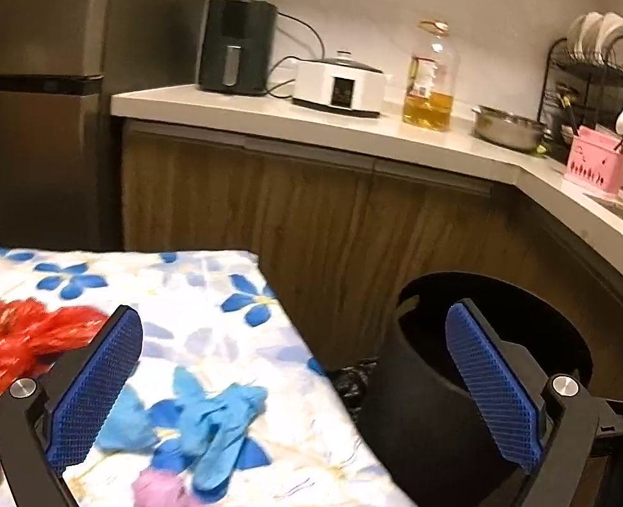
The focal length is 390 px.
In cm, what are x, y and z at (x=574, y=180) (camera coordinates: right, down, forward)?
(63.3, -15.1, 74.9)

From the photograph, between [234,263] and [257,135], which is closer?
[234,263]

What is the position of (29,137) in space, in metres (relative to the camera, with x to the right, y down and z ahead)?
(-0.678, -0.256, 0.707)

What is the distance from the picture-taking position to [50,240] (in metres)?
0.836

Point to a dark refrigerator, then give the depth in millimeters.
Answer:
(34,67), 628 millimeters

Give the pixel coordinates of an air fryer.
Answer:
[236,54]

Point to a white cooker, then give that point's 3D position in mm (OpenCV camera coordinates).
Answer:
(340,93), at (81, -426, 966)

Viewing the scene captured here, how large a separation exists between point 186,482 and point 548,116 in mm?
1545

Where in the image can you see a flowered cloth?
[236, 306]

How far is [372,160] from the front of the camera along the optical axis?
818 millimetres

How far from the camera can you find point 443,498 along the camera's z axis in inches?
12.24

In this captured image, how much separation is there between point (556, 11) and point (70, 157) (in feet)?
5.556

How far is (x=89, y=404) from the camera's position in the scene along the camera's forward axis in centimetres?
7.6

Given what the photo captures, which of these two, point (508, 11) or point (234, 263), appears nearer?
point (234, 263)

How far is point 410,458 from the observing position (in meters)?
0.311

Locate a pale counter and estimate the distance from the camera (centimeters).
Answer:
[362,130], 78.9 centimeters

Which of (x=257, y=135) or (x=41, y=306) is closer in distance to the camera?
(x=41, y=306)

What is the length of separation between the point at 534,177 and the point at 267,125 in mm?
586

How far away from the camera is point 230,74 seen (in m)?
0.990

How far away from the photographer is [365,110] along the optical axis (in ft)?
3.325

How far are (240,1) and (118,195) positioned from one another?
670 millimetres

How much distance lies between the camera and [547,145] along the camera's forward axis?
116.6 cm
